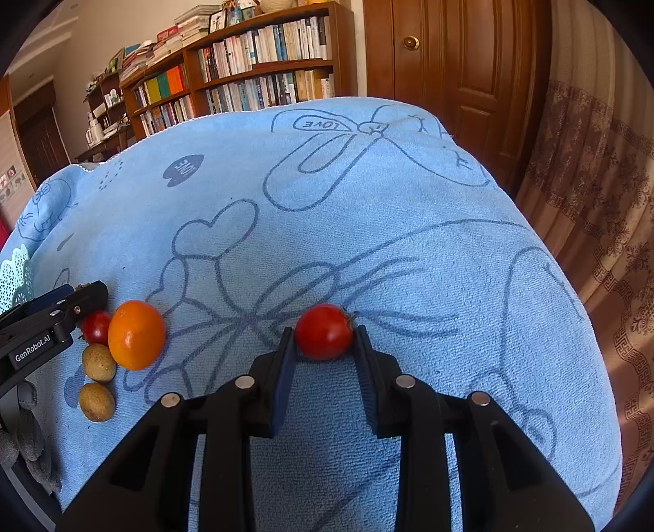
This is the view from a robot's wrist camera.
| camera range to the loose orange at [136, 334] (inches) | 4.0 |
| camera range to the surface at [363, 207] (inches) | 7.5 |
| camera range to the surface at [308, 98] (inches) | 36.0 |
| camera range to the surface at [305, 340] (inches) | 4.3 |
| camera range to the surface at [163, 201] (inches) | 8.9 |
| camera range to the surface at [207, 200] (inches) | 8.4 |
